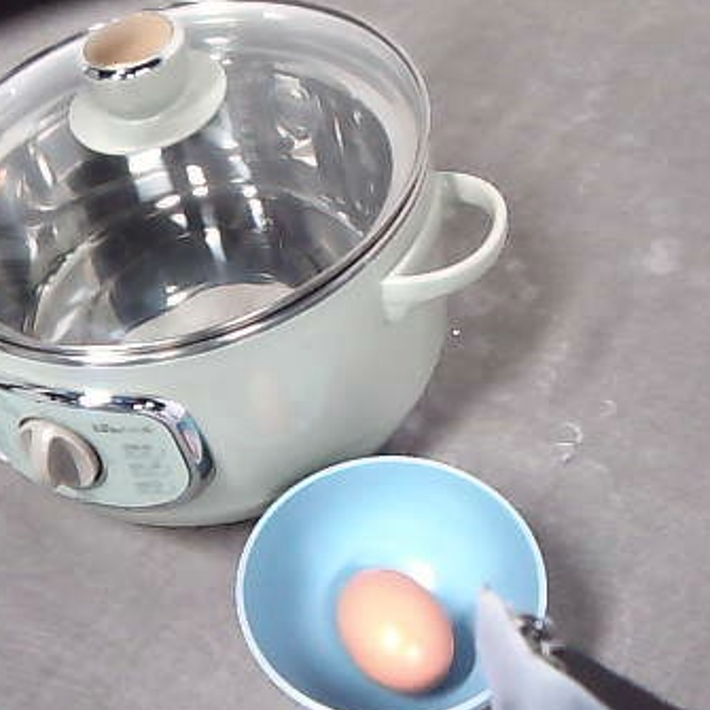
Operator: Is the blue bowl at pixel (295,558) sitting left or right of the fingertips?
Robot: Right
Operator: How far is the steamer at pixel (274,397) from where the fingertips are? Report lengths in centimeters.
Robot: Roughly 25.9 centimeters
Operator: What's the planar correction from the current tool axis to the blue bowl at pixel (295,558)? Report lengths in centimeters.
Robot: Right 3.1 centimeters; down 12.1 centimeters
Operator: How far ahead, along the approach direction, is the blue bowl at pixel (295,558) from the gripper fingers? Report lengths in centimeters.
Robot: Roughly 25.3 centimeters
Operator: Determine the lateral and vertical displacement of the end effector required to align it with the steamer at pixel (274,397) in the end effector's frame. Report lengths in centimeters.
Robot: Right 2.0 centimeters; down 4.8 centimeters
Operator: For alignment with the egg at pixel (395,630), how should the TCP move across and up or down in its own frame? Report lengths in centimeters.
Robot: Right 6.7 centimeters; down 13.2 centimeters
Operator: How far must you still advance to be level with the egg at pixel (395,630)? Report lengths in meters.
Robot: Roughly 0.212 meters
